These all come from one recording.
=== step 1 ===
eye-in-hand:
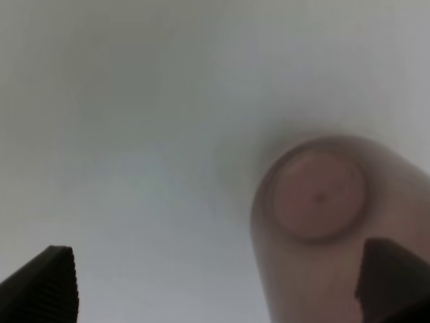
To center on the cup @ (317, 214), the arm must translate right.
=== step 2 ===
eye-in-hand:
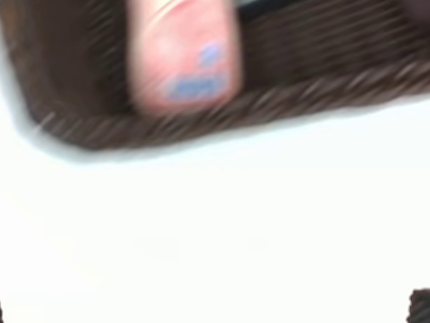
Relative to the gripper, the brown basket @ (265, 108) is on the right.
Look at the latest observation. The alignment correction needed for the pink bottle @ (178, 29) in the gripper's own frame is 0.6 cm to the left and 0.9 cm up.
